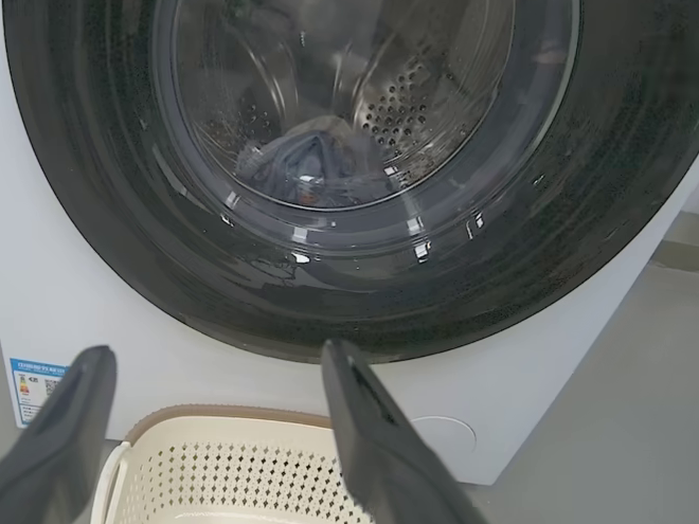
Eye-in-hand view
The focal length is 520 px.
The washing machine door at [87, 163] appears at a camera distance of 34.3 cm.
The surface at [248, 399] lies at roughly 52.5 cm from the camera.
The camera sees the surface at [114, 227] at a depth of 36.8 cm.
